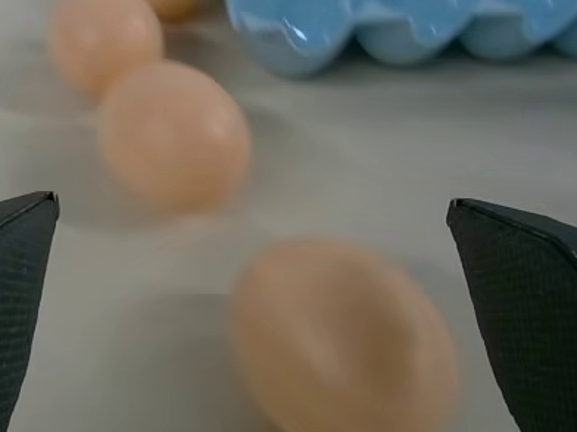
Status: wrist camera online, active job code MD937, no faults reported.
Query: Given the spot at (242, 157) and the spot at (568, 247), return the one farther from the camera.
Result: Farther: the spot at (242, 157)
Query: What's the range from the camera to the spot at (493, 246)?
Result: Roughly 3.7 inches.
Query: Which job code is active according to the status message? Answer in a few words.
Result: Job code MD937
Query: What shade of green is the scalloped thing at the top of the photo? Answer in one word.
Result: Blue
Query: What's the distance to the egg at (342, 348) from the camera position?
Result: 4.2 inches or so.
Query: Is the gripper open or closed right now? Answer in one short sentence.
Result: The gripper is open.
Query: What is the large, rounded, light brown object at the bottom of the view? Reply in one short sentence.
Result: It is a brown egg.
